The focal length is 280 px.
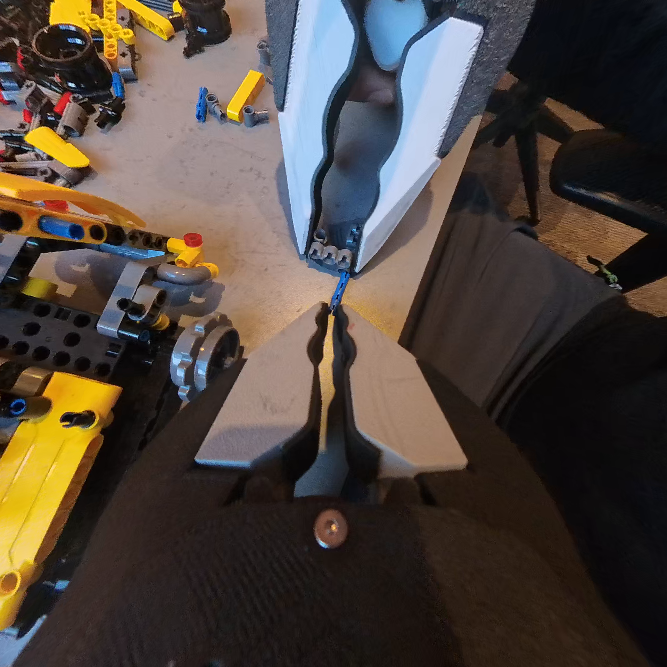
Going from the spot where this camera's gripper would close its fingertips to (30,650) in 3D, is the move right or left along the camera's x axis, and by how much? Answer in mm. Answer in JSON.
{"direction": "left", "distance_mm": 44}

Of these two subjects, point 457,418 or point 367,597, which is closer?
point 367,597

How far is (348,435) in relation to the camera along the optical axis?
0.074 m

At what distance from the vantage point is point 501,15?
97mm

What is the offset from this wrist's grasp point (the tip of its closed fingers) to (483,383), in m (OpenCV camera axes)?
(0.129, 0.058, 0.087)

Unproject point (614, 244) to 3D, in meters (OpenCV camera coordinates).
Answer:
(1.007, -0.318, 1.002)

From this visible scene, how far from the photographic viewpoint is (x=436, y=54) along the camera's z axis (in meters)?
0.104

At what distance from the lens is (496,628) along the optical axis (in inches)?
1.56

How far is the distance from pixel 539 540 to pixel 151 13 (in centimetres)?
32.9

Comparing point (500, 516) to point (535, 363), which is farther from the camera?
point (535, 363)

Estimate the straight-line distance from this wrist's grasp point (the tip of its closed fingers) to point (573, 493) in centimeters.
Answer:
17.3

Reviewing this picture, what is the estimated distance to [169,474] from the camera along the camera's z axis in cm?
6.2

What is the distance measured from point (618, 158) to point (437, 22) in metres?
0.259

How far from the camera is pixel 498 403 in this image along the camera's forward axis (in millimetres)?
233

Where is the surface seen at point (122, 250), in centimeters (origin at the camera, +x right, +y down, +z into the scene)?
(-10.0, -3.9, 13.3)

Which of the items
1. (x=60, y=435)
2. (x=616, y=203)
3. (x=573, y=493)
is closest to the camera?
(x=60, y=435)

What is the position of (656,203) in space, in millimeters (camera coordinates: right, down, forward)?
(270, -108, 234)

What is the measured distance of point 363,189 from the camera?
177 millimetres

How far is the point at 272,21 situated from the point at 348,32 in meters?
0.031

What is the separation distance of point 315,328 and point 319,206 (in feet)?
0.245

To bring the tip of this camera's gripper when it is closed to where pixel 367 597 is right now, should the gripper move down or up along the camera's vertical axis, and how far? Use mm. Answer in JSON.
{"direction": "down", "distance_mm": 55}

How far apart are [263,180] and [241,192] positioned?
0.016m

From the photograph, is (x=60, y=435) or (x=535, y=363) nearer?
(x=60, y=435)

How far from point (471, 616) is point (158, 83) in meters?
0.284

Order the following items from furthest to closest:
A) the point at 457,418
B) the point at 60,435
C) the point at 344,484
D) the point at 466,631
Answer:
the point at 344,484 → the point at 60,435 → the point at 457,418 → the point at 466,631

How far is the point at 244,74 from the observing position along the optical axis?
19.2cm

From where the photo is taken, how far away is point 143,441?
11.3cm
